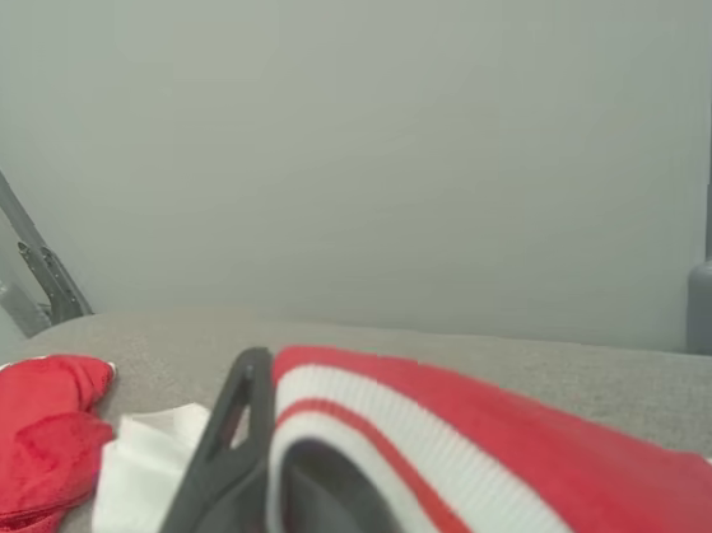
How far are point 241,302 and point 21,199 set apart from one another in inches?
17.20

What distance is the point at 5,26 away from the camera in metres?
0.75

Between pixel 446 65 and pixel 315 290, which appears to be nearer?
pixel 446 65

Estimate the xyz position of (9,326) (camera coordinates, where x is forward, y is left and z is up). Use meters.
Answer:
(0.949, 0.566, -0.096)

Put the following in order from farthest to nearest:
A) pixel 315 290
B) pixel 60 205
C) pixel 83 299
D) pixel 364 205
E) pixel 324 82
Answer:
1. pixel 83 299
2. pixel 60 205
3. pixel 315 290
4. pixel 364 205
5. pixel 324 82

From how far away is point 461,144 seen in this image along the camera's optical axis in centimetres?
60.8

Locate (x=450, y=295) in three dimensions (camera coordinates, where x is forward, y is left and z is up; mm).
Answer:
(724, -102, -34)

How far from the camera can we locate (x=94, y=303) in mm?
1082

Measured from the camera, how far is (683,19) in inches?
19.07

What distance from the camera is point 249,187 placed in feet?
2.46

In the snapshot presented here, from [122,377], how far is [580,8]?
0.43m

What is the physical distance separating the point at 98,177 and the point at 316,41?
1.391ft

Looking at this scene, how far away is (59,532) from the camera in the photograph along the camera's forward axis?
31.7 cm

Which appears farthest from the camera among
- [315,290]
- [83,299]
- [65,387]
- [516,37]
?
[83,299]

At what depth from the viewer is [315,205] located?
725 millimetres

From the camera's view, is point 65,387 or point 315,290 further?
point 315,290

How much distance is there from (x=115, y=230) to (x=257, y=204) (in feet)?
0.97

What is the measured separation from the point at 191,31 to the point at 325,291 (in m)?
0.34

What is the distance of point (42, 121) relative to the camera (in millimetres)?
837

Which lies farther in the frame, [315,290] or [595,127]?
[315,290]

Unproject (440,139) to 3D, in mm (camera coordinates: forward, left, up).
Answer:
(613, -75, 117)

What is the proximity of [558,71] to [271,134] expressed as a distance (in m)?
0.29

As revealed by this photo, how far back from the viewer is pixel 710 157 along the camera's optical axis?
53.4 cm
